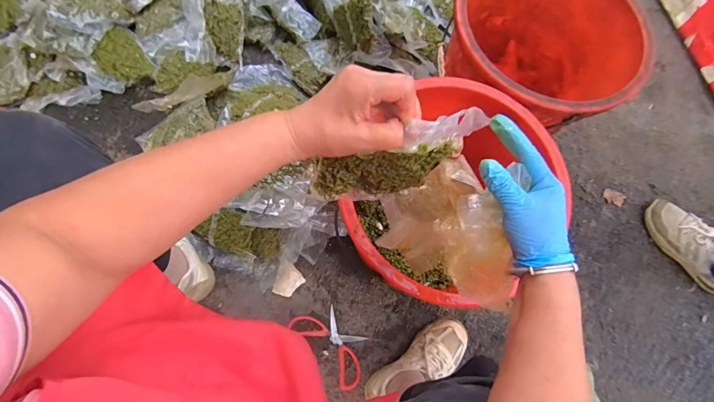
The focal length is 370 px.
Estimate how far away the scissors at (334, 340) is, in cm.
79.3
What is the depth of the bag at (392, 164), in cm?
39.4
